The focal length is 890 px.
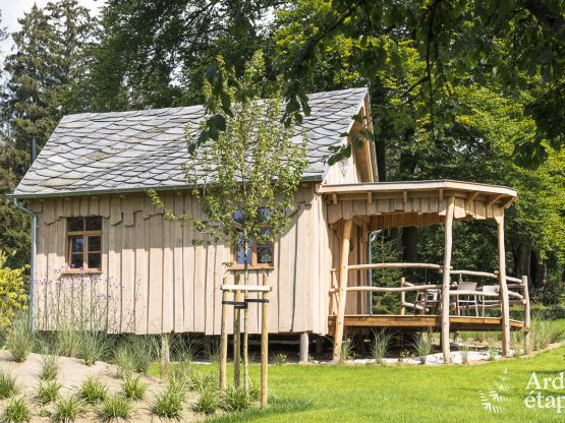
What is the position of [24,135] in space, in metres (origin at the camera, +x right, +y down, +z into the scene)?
(-14.03, -4.13, 48.52)

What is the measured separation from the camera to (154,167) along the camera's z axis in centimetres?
1799

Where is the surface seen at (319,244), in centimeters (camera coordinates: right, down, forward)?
(70, 63, 1703)

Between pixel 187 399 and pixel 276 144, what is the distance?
3.53 m

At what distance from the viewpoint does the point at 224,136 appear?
11155mm

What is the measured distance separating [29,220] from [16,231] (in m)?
1.82

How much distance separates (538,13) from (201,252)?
13132 mm

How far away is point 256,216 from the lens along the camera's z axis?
10.9 meters

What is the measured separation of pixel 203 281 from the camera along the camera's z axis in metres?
17.3

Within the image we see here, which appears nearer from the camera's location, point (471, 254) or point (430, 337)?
point (430, 337)

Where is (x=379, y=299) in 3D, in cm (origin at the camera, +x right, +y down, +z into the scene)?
(265, 242, 2435)

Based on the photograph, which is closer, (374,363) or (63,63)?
(374,363)

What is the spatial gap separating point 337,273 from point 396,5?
46.0 feet

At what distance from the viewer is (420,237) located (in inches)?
1407

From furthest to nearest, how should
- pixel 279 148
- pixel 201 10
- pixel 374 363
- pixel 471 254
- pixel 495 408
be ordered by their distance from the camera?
pixel 471 254 > pixel 201 10 > pixel 374 363 > pixel 279 148 > pixel 495 408

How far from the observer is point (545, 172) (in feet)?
89.3

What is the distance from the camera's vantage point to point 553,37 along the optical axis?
19.5ft

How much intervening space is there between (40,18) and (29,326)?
42611 millimetres

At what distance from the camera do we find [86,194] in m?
17.9

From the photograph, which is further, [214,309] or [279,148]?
[214,309]

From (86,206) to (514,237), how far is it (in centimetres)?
1578

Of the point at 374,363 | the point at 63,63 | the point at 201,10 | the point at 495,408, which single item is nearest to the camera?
the point at 495,408

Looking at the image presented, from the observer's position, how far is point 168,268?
57.6 ft
